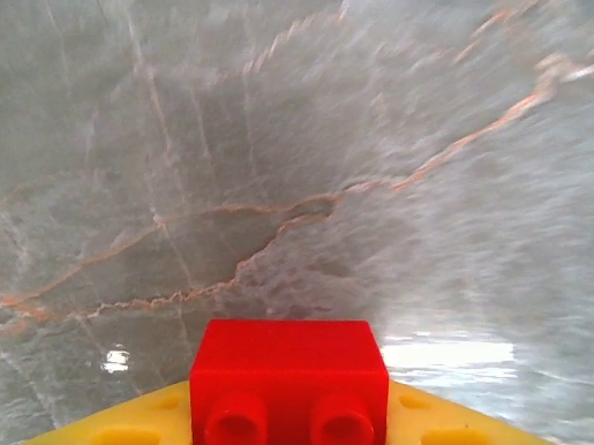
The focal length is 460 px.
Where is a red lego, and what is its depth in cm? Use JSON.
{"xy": [288, 394], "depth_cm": 7.2}
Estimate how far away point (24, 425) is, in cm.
10.2
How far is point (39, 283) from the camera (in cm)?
9.6
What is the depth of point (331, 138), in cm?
9.5
